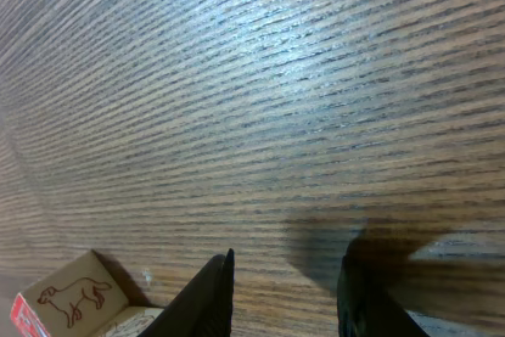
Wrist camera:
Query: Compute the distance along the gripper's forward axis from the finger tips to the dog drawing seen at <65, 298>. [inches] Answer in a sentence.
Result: The remaining forward travel before the fingers are even with the dog drawing seen at <65, 298> is 1.4 inches.
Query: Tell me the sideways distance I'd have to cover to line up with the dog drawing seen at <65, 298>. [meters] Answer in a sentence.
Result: The TCP must translate sideways to align with the dog drawing seen at <65, 298>, by 0.085 meters left.
